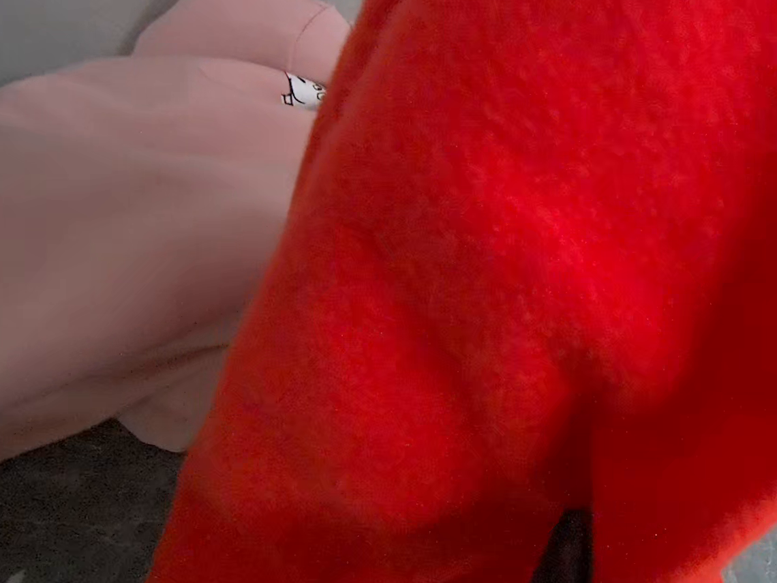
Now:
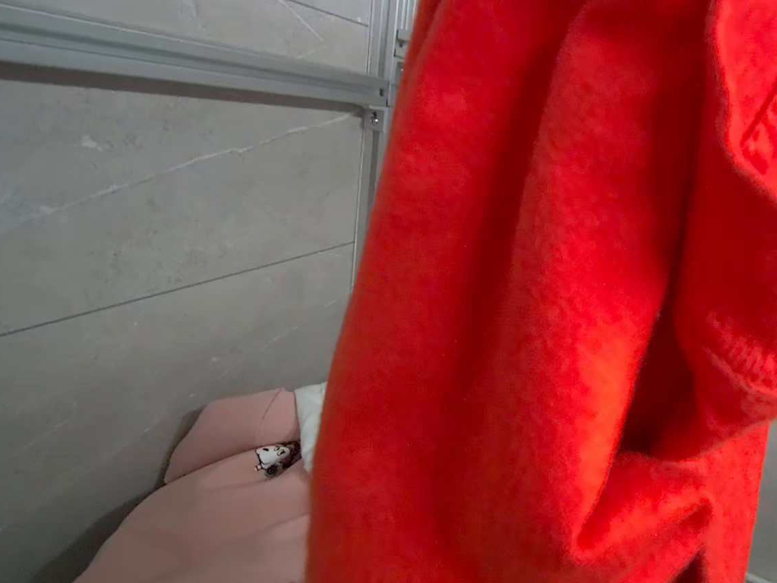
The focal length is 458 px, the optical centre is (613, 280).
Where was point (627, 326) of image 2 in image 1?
moved
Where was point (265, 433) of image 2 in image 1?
[302, 55]
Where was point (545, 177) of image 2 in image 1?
moved
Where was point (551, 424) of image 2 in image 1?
moved
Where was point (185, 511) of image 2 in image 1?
[163, 100]
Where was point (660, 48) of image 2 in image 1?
moved
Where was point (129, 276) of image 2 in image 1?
out of view
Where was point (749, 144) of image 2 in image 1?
moved
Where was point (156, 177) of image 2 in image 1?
out of view
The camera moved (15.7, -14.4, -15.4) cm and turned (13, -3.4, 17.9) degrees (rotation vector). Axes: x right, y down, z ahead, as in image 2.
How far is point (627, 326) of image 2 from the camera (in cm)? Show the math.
In image 1: it moved, so can't triangulate
Estimated depth: about 6.7 cm
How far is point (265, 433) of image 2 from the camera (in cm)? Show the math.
In image 1: (302, 55)
Lens distortion: small, but non-square pixels can throw off triangulation
Estimated depth: about 45.2 cm
